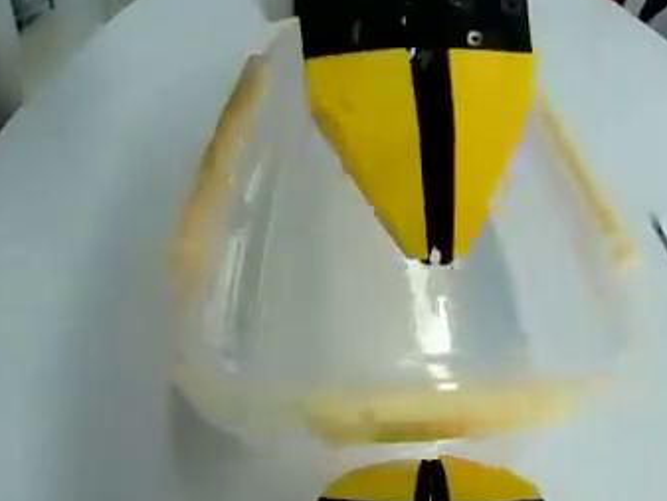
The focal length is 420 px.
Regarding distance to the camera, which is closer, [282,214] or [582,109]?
[282,214]

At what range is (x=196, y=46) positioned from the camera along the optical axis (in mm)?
385

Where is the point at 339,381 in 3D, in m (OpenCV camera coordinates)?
(0.001, 0.055, 0.171)

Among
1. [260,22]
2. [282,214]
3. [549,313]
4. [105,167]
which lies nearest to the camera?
[549,313]

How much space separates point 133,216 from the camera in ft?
0.751

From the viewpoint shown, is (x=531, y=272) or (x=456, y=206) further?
(x=531, y=272)

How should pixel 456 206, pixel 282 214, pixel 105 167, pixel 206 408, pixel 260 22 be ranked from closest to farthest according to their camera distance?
1. pixel 456 206
2. pixel 206 408
3. pixel 282 214
4. pixel 105 167
5. pixel 260 22

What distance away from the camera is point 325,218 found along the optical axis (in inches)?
9.08

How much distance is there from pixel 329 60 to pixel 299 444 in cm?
13.7

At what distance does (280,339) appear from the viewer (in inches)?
7.22

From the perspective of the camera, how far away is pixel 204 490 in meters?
0.139

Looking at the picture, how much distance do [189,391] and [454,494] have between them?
0.407 feet

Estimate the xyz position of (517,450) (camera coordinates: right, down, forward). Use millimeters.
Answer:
(74, 85, 149)

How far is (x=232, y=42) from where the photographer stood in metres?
0.388

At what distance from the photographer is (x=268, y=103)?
30.7 centimetres

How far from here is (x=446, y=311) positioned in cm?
19.4

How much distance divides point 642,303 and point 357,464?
19.1cm

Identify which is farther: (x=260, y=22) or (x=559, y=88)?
(x=260, y=22)

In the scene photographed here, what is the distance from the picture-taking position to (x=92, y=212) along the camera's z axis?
0.231 metres

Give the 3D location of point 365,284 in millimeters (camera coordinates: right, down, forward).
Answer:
(15, 16, 204)

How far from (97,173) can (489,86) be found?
0.265 m

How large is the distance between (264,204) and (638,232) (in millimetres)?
253

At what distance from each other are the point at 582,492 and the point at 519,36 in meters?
0.175
